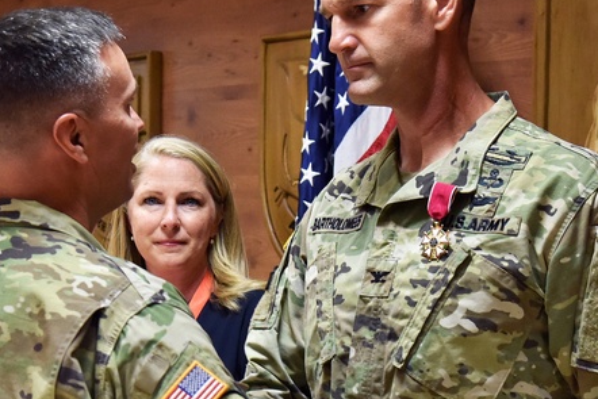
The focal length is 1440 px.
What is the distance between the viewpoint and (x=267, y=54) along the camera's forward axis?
4212 mm

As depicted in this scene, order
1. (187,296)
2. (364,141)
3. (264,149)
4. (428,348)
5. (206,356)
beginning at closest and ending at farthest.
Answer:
(206,356) < (428,348) < (187,296) < (364,141) < (264,149)

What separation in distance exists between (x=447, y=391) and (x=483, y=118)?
363mm

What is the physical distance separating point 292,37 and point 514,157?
2359mm

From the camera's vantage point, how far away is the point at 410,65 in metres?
1.88

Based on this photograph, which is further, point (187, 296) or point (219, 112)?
point (219, 112)

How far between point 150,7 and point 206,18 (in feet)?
1.02

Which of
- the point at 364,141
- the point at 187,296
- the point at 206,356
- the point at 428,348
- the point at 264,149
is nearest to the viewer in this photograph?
the point at 206,356

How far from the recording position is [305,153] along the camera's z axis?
365 cm

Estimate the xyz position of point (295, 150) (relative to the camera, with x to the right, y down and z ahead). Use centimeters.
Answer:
(-1, -14, 411)

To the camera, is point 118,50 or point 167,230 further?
point 167,230

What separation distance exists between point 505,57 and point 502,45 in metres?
0.03

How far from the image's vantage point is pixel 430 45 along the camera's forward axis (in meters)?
1.89

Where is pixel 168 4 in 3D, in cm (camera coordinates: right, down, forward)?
(-42, -63, 467)

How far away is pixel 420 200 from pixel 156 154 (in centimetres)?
102

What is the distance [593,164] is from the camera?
1770 mm

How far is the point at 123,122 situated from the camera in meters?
1.60

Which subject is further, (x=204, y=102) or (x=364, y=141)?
(x=204, y=102)

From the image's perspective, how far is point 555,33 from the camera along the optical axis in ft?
10.4

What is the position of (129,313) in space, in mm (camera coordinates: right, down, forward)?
(-172, 115, 1451)

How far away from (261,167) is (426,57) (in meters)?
2.35

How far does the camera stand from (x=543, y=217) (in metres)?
1.75

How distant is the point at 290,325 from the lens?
1996mm
